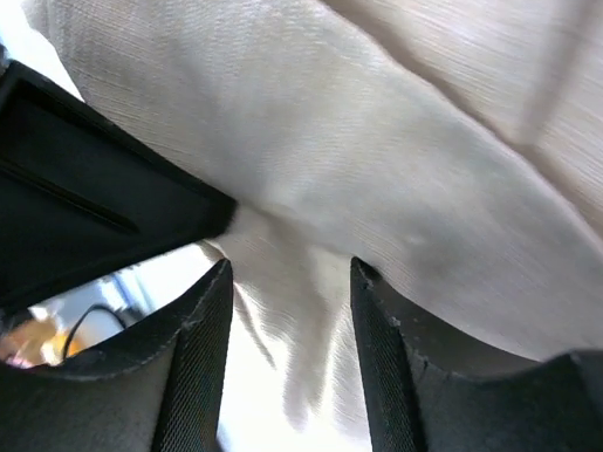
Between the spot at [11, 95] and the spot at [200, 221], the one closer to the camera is the spot at [11, 95].
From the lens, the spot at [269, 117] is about 13.2 centimeters away.
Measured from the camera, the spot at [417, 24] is 9.5 centimeters away.
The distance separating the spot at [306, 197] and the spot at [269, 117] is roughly 2.7 centimeters.
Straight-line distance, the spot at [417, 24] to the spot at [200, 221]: 9.6 centimeters.
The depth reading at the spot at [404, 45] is 9.9 centimeters.
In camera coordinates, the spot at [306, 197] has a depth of 14.2 centimeters.
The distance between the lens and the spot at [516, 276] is 11.0 centimeters.
